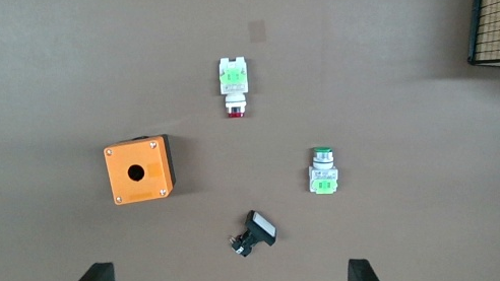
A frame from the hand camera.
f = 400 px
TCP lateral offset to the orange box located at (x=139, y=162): left 0.146 m
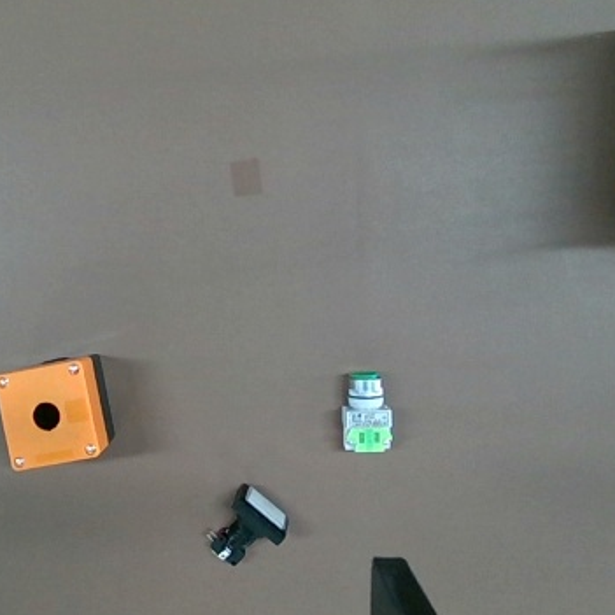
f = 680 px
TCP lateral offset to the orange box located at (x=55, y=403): left 0.116 m
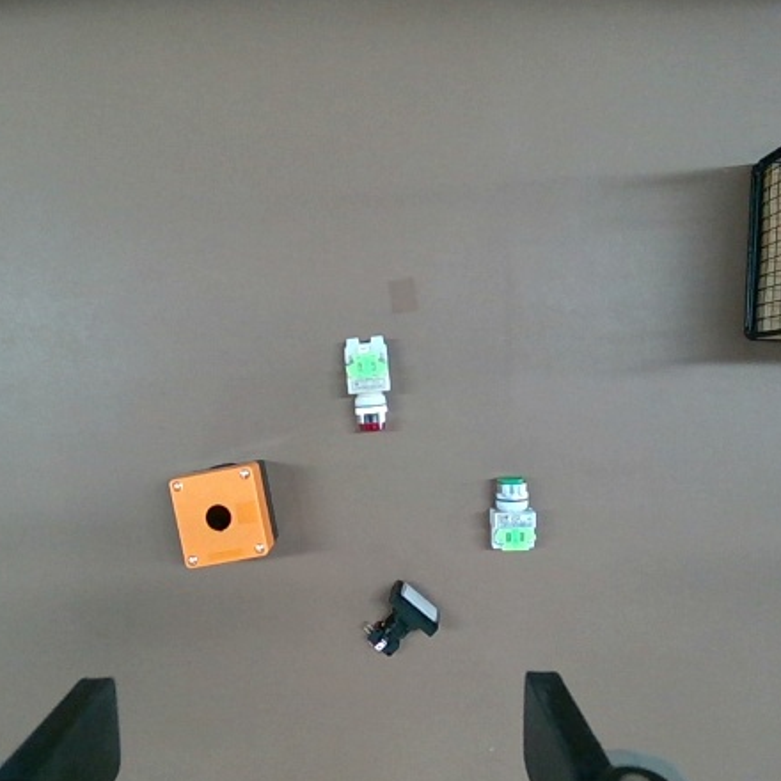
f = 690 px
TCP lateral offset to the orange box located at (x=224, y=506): left 0.113 m
